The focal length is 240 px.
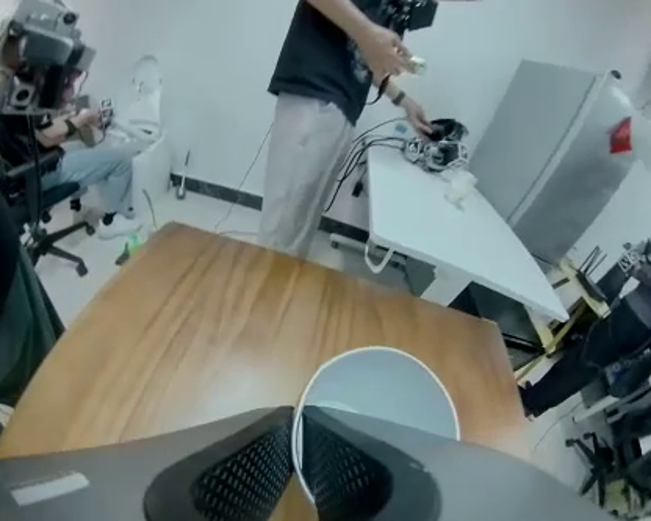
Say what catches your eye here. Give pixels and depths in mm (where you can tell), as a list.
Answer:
- white cup [381, 390]
- wooden table [187, 318]: 224 mm

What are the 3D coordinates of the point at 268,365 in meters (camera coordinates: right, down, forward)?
(-0.056, 0.104, 0.215)

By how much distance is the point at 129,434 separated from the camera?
0.124 meters

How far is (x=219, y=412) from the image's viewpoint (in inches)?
6.58

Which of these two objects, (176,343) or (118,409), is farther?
(176,343)

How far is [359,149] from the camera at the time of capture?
1.402 m

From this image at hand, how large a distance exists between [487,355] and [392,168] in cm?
64.7

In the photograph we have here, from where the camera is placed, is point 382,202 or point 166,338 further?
point 382,202

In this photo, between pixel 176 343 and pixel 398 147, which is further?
pixel 398 147

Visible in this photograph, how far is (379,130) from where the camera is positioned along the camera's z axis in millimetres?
1298

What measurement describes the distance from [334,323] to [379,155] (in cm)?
77.6

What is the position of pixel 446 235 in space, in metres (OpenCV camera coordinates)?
(0.273, -0.060, 0.515)

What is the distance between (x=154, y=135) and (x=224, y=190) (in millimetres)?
632

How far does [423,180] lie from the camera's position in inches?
31.12

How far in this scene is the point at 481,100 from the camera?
1.081 m

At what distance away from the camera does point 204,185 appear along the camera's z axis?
1675mm

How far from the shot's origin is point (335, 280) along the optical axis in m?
0.335

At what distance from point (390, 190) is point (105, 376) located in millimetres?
658
